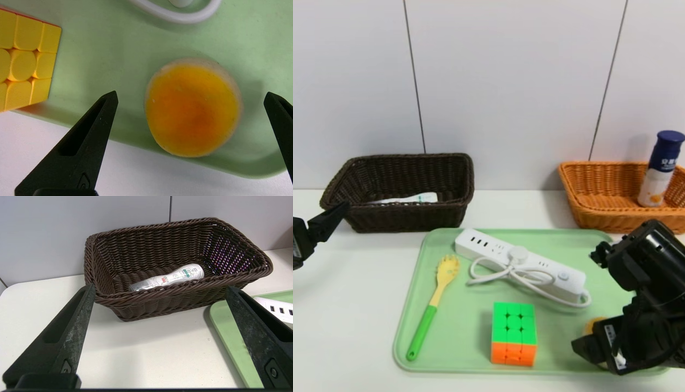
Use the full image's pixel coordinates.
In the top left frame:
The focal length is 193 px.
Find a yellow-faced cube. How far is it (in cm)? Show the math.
Location: (18, 58)
Endpoints: (20, 81), (24, 51)
Apparent span = √((24 − 20)² + (81 − 51)²) = 30 px
True span ≈ 1.8 cm
Distance from the camera = focal length × true span / apparent span = 193 × 1.8 / 30 = 11.6 cm
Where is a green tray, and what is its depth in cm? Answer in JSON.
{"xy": [278, 37], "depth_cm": 12.9}
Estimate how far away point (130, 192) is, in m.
0.16
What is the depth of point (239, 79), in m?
0.14
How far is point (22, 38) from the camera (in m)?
0.10
